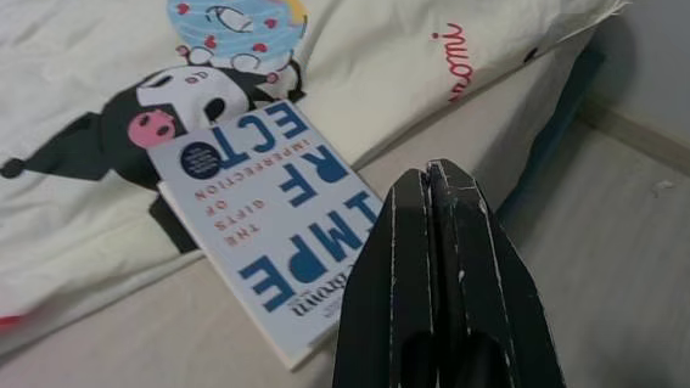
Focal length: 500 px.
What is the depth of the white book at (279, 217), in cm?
41.1
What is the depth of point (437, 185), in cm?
9.5
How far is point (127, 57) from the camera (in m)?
0.464
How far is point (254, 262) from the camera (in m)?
0.371
